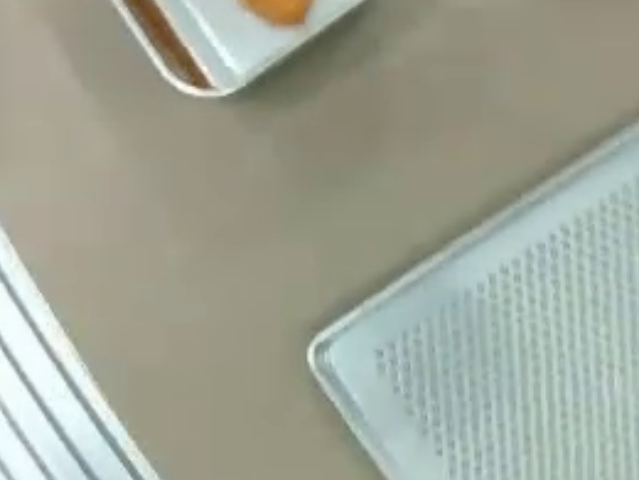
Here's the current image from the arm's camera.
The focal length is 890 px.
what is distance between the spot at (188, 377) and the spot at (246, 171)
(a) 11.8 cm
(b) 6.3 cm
a
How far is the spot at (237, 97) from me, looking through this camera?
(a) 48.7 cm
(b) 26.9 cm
a
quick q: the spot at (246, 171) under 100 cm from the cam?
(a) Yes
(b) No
a
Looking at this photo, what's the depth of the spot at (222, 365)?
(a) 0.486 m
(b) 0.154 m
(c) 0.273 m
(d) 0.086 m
a
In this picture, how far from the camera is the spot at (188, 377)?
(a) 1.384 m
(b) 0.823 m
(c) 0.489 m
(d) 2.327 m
c
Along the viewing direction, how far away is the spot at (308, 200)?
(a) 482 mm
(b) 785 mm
a
